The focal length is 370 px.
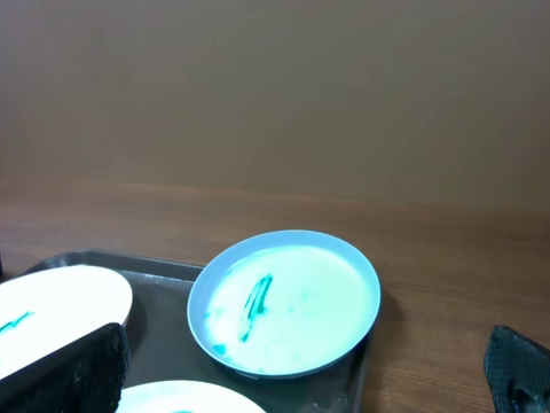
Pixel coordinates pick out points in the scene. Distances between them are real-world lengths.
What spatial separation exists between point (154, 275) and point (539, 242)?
1.604 feet

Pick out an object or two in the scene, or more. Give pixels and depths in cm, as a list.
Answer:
- back plate (284, 301): 37.0 cm

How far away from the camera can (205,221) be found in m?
0.579

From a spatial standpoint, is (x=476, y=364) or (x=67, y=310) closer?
(x=476, y=364)

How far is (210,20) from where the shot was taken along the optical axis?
1.846 ft

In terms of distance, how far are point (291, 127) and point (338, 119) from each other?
3.05 inches

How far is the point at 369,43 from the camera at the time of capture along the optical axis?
0.502m

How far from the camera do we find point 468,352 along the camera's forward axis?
311 millimetres

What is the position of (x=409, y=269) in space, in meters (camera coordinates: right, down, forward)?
(0.160, 0.074, 0.428)

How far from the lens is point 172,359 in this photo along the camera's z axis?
13.12 inches

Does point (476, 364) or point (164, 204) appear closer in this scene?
point (476, 364)

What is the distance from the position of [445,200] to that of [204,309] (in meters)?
0.404

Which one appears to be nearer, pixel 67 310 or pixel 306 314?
pixel 306 314

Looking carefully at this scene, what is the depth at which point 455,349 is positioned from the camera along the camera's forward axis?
0.317 m

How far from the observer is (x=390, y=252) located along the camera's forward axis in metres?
0.465

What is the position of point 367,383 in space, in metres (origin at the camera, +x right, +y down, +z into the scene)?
(0.075, 0.143, 0.294)

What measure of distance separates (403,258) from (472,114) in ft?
0.761

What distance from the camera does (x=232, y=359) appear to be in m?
0.320
